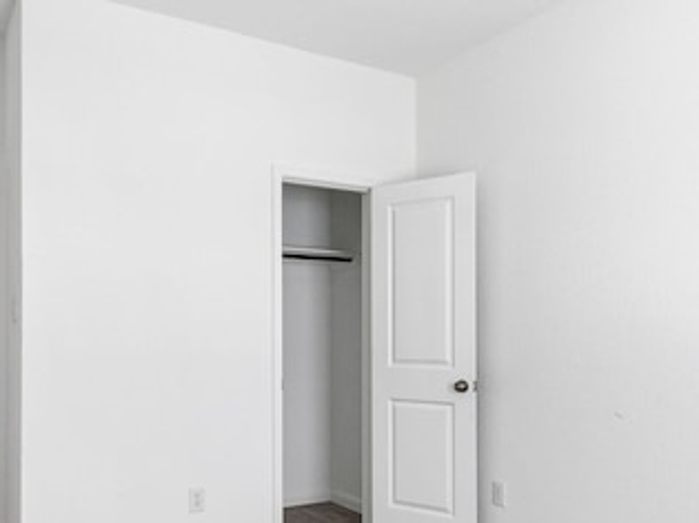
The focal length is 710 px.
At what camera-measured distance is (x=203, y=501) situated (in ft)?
11.2

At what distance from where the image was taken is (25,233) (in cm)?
304

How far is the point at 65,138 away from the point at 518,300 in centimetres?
232

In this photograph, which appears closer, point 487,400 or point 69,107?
point 69,107

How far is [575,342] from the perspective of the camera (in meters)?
3.35

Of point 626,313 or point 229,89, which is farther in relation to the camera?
point 229,89

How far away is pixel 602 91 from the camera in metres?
3.32

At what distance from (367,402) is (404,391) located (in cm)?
33

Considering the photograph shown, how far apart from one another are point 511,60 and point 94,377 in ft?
8.58

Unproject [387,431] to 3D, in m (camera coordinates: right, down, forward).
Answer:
(0.21, 0.98, 4.01)

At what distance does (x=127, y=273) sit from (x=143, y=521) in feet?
3.90

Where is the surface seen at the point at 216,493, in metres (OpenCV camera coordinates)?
(-0.68, 1.18, 3.46)

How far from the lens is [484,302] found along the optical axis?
383cm

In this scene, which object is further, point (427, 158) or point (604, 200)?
point (427, 158)

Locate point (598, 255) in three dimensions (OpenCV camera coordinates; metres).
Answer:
(1.11, -0.01, 3.28)

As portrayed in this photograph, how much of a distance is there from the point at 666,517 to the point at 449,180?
1908 millimetres

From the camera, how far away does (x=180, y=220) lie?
3473mm

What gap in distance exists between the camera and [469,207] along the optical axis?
3809 mm

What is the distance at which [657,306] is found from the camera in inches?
119

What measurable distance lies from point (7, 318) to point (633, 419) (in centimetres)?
298

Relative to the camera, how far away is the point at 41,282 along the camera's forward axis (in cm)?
307
